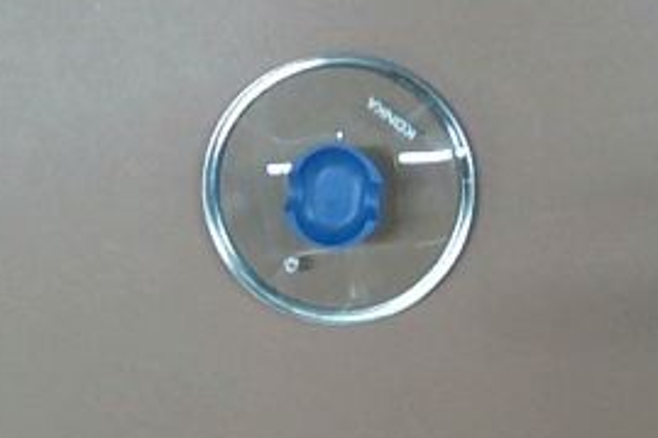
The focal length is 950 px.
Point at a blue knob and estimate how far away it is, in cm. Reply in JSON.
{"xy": [333, 182], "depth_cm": 55.6}
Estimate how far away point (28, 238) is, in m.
0.619
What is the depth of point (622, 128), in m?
0.599
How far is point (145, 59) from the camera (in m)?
0.606
